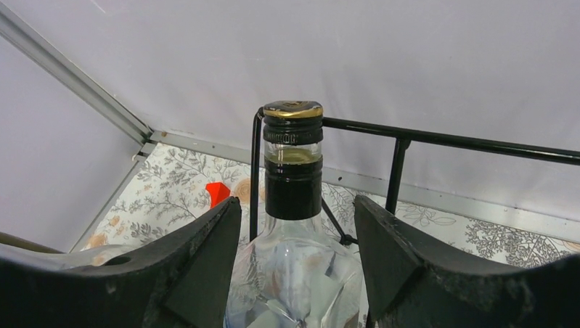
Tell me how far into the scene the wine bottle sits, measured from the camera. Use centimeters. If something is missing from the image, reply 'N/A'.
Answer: 14.7 cm.
